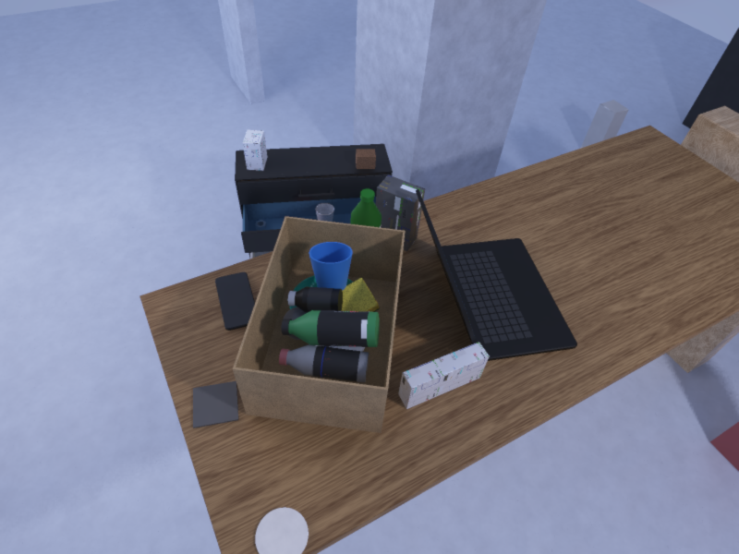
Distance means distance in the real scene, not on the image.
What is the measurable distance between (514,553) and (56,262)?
7.211ft

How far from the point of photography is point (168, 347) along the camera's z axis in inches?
41.13

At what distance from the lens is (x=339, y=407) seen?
2.908ft

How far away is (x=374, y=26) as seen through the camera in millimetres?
2062

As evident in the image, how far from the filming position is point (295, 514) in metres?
0.840

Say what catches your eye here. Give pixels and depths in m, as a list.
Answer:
- coaster (282, 533): 0.821 m
- tile (215, 404): 0.962 m
- box (400, 207): 1.170 m
- bottle (317, 299): 0.968 m

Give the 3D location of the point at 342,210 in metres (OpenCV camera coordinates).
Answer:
(-0.111, -0.270, 2.037)

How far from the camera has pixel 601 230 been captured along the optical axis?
4.429ft

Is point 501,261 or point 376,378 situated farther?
point 501,261

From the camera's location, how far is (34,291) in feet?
7.026

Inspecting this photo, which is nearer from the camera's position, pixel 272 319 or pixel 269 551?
pixel 269 551

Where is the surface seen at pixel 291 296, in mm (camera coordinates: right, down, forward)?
(-154, 39, 986)

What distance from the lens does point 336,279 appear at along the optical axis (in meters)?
1.004

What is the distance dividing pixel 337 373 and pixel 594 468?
51.68 inches

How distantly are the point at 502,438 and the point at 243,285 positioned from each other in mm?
648

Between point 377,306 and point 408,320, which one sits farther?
point 408,320

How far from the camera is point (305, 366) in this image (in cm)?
89.2

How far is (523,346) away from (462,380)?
0.173 m
